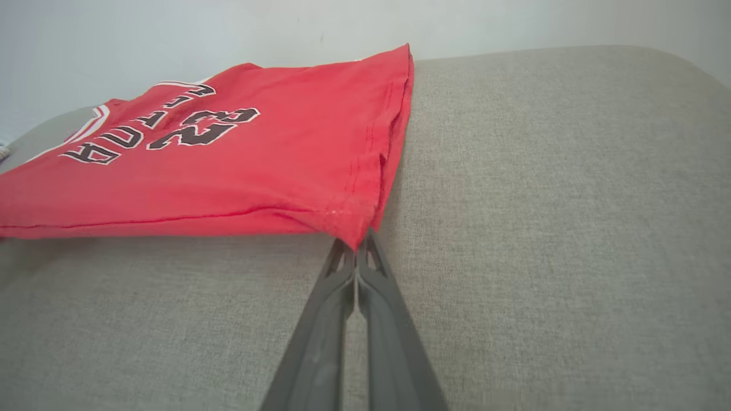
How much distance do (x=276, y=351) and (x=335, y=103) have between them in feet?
0.757

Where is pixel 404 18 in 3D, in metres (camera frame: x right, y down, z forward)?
(0.060, -0.345, 0.447)

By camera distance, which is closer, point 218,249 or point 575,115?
point 218,249

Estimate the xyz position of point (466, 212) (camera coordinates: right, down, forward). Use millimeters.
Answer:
(63, -10, 177)

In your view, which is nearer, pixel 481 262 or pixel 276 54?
pixel 481 262

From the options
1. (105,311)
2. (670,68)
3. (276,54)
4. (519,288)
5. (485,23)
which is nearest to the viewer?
(519,288)

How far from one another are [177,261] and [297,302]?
99 millimetres

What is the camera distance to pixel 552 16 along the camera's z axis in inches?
16.10

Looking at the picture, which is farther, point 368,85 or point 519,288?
point 368,85

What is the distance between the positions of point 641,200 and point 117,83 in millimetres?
914

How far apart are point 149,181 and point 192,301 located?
96 mm

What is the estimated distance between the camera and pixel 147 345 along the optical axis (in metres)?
0.161

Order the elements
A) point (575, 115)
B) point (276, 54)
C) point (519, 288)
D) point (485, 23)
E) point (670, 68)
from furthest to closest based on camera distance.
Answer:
point (276, 54), point (485, 23), point (670, 68), point (575, 115), point (519, 288)

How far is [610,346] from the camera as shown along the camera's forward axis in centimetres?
12.5

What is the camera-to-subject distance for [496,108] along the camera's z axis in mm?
240

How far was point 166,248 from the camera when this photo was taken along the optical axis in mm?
199

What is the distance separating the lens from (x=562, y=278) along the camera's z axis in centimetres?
14.5

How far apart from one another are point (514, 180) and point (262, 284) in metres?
0.178

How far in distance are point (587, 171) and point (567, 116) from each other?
6.7cm

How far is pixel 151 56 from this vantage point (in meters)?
0.546

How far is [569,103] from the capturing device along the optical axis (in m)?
0.232

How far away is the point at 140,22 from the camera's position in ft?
1.634

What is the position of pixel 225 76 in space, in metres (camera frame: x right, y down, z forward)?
(-0.179, -0.191, 0.341)
